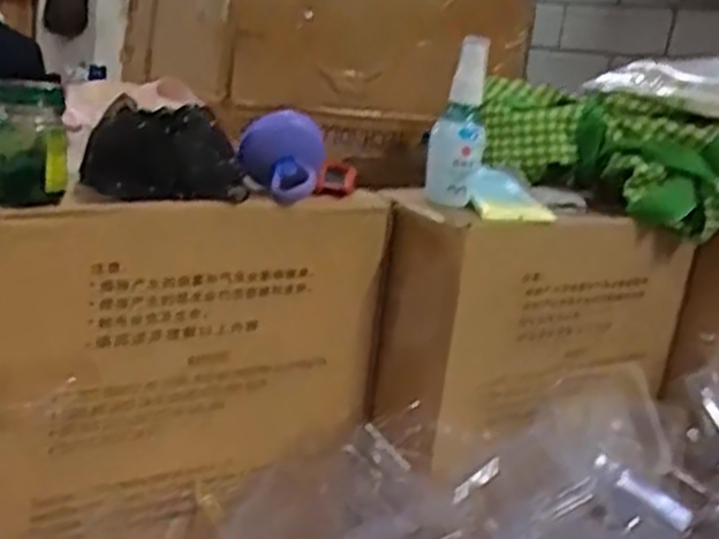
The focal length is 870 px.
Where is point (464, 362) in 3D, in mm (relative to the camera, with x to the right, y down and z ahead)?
(75, 66, 622)

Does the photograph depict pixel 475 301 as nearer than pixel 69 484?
No

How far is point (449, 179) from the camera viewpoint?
2.106 ft

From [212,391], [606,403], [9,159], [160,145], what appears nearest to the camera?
[9,159]

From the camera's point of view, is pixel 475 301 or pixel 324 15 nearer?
pixel 475 301

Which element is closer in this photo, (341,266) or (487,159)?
(341,266)

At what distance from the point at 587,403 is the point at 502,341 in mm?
120

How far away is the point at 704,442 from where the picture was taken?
0.732m

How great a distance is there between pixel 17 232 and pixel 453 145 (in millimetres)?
309

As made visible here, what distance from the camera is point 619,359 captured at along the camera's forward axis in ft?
2.434

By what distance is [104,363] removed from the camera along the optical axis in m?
0.528

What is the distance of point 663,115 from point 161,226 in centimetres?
41.9

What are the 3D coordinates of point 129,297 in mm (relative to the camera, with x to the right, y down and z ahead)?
(-139, 17, 522)

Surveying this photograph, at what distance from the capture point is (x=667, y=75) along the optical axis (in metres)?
0.724

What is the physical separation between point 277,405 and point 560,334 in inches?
9.01

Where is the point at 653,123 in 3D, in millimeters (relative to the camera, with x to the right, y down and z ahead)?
(235, -117, 706)

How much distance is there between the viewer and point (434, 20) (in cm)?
84.4

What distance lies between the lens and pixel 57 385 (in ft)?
1.698

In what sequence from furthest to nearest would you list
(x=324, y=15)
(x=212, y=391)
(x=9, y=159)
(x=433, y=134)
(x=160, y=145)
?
1. (x=324, y=15)
2. (x=433, y=134)
3. (x=212, y=391)
4. (x=160, y=145)
5. (x=9, y=159)

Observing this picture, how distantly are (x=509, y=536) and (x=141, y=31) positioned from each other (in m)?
0.863

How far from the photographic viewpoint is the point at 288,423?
0.624 m

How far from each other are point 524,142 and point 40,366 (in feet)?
1.417

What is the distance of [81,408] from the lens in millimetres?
529
